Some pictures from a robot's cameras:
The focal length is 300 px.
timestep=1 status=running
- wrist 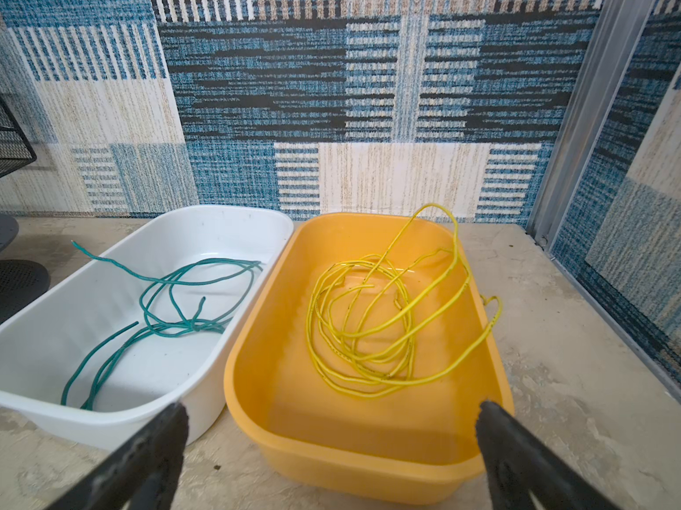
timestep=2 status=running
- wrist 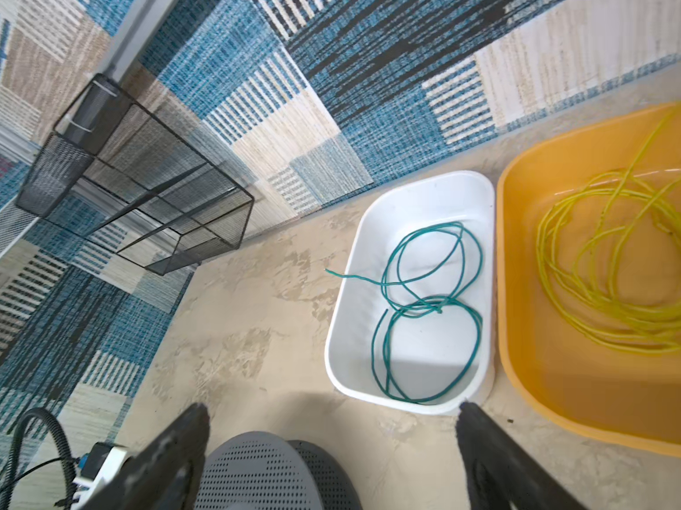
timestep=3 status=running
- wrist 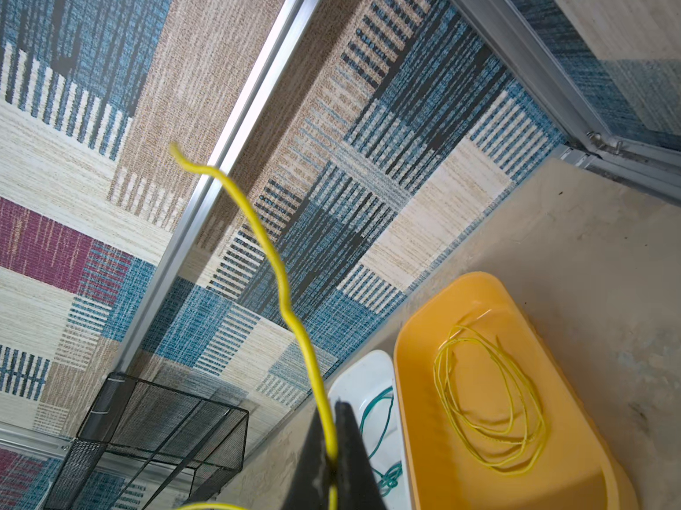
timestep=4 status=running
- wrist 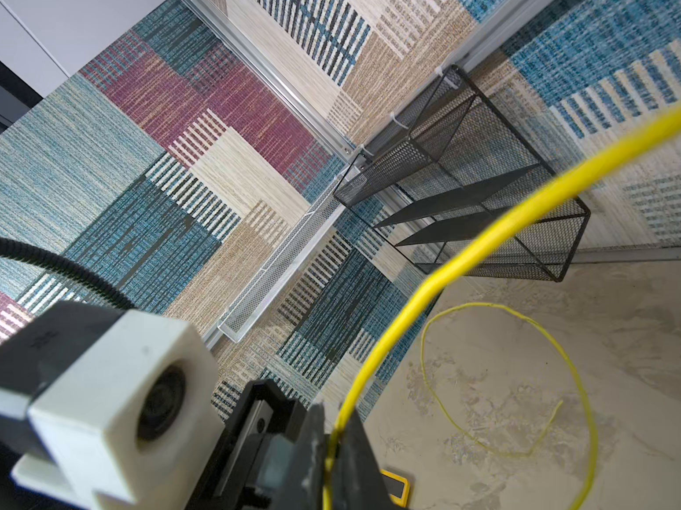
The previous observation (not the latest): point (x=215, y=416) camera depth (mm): 742
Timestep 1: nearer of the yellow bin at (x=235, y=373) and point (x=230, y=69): yellow bin at (x=235, y=373)
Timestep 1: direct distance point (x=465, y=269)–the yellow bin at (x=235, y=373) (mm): 192
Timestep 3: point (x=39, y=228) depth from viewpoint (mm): 465
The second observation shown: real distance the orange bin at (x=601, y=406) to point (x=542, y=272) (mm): 109
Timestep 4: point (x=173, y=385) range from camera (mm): 80
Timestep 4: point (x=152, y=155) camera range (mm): 644
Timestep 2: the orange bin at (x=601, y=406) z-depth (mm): 225
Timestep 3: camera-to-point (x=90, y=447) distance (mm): 500
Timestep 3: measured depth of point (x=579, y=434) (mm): 258
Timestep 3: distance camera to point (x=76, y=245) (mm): 487
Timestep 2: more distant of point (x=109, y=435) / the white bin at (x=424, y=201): point (x=109, y=435)
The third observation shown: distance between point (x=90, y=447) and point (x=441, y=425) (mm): 581
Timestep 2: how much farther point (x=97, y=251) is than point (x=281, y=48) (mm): 313
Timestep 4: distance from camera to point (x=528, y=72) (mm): 393
